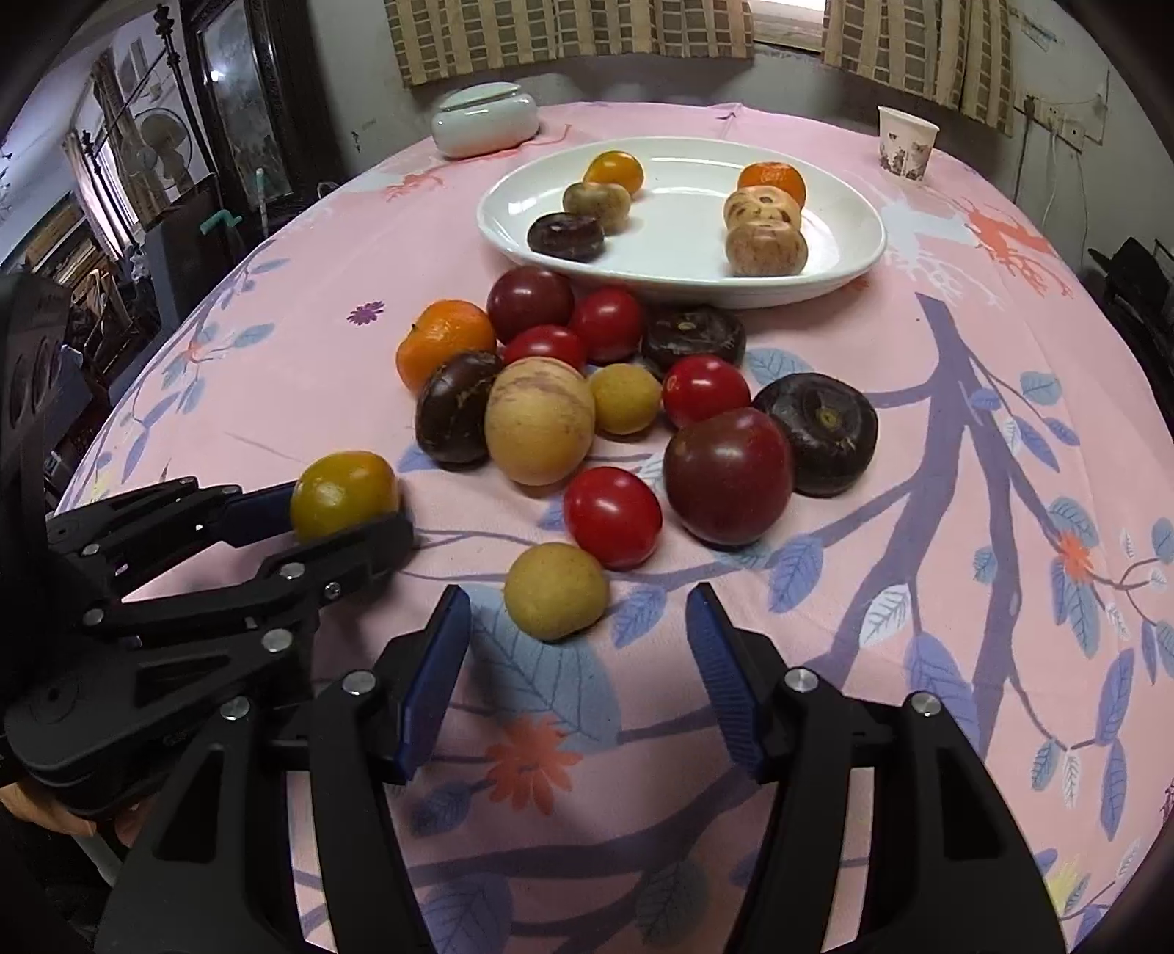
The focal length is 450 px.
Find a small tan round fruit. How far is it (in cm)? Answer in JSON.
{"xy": [556, 588], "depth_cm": 11.4}
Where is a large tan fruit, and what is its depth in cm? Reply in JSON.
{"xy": [540, 415], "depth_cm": 13.2}
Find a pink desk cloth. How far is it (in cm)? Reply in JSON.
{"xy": [577, 800], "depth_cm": 9.7}
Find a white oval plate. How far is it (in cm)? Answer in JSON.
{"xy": [670, 249], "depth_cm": 23.2}
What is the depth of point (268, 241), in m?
0.37
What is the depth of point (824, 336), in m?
0.19
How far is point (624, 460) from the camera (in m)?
0.16
